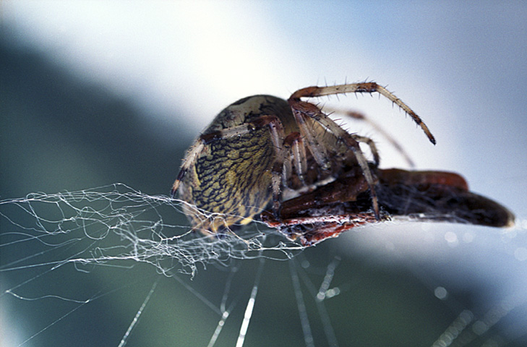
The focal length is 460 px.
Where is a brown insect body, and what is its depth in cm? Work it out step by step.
Pixel: (392, 201)
Endpoints: (262, 214), (504, 207)
Span in pixels = √((504 − 262)² + (214 − 207)²) = 242 px
Physical span ≈ 2.2 cm
Distance from the camera = focal length × physical span ÷ span in pixels = 460 × 2.2 ÷ 242 = 4.2 cm
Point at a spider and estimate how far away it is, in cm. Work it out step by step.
Pixel: (275, 157)
Endpoints: (171, 192), (416, 114)
Span in pixels = √((416 − 171)² + (192 − 114)²) = 257 px
Physical span ≈ 2.7 cm
Distance from the camera = focal length × physical span ÷ span in pixels = 460 × 2.7 ÷ 257 = 4.8 cm
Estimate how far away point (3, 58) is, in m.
0.048
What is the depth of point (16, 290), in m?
0.037
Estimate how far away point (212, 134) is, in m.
0.045
